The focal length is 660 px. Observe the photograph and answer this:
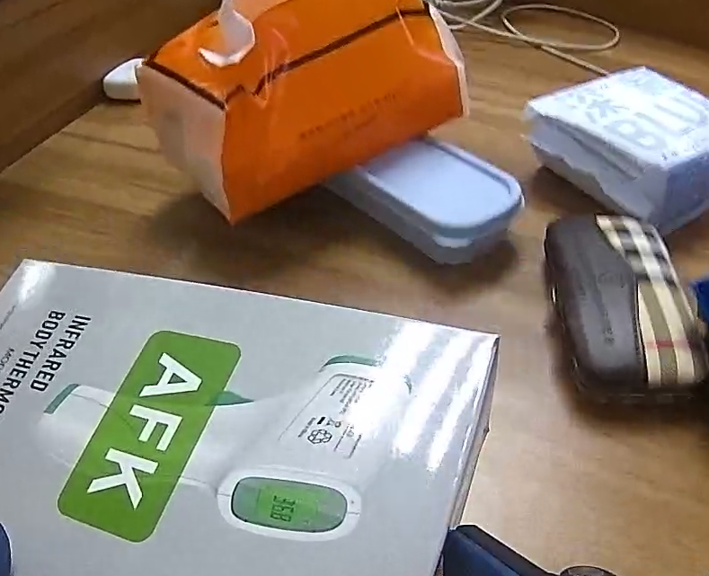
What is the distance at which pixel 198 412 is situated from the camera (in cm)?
14.8

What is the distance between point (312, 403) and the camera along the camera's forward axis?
0.480 ft

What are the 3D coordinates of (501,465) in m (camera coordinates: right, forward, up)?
(0.058, 0.246, -0.065)

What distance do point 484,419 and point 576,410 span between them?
0.394ft

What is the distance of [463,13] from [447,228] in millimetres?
391

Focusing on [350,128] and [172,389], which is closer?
[172,389]

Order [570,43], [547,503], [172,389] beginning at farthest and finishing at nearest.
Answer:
[570,43]
[547,503]
[172,389]

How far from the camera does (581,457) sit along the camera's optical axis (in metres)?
0.246

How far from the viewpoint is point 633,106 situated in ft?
1.204

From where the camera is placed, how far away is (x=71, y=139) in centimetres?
47.3

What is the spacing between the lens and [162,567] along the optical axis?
123 millimetres

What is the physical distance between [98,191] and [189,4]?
279 mm

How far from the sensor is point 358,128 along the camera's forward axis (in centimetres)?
33.8

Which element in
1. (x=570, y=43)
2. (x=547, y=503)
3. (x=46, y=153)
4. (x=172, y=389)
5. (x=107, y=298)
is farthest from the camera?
(x=570, y=43)

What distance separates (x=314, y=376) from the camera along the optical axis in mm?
151

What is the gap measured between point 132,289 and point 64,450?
5.1 cm

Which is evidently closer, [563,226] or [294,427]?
[294,427]

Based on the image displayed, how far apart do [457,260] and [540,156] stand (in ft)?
0.350

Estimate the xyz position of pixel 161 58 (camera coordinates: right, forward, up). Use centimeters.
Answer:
(-9.6, 32.8, 12.2)

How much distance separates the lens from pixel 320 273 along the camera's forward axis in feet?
1.096

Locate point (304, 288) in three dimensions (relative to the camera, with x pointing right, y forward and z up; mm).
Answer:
(-24, 327, 0)

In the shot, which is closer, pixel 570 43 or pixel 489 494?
pixel 489 494

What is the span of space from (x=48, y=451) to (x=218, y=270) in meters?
0.203
